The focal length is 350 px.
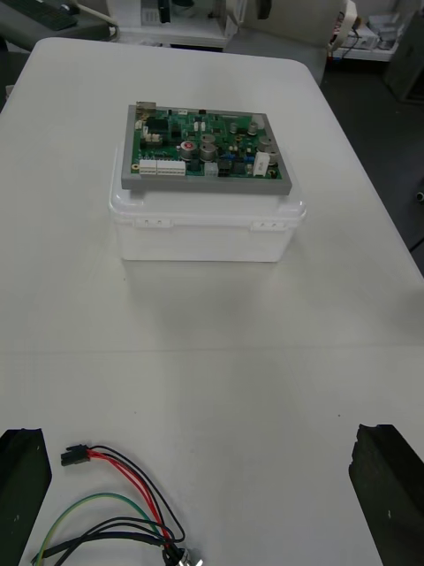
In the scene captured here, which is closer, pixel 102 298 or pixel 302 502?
pixel 302 502

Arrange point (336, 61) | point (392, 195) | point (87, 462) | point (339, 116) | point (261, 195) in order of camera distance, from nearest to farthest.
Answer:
point (87, 462) < point (261, 195) < point (392, 195) < point (339, 116) < point (336, 61)

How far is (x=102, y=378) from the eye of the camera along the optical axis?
0.384 meters

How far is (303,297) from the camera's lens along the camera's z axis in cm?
48.5

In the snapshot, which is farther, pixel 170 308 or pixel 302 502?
pixel 170 308

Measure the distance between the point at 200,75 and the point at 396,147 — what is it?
5.445ft

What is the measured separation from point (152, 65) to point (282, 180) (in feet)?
2.208

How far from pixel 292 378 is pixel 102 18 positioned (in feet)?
5.963

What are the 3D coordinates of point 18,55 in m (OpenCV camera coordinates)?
(-1.155, -1.377, 2.082)

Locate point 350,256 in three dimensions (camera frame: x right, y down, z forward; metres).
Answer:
(0.223, -0.040, 0.545)

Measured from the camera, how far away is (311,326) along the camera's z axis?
45.7 cm

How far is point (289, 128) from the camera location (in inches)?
29.74

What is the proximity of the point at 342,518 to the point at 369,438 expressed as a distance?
0.315m

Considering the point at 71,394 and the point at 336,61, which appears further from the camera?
the point at 336,61

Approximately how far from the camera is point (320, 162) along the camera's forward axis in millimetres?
693

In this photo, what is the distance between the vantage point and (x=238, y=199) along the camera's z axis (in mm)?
411

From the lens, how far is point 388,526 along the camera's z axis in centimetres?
8.4

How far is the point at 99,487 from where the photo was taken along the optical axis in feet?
1.062

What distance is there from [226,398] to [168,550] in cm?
14.8

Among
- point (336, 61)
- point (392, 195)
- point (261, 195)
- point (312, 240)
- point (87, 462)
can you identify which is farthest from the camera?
point (336, 61)

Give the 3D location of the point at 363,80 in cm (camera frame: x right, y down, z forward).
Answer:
(114.6, -149.8, 254.6)

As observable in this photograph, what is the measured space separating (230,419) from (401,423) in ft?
0.653

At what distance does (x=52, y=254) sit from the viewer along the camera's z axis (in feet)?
1.560
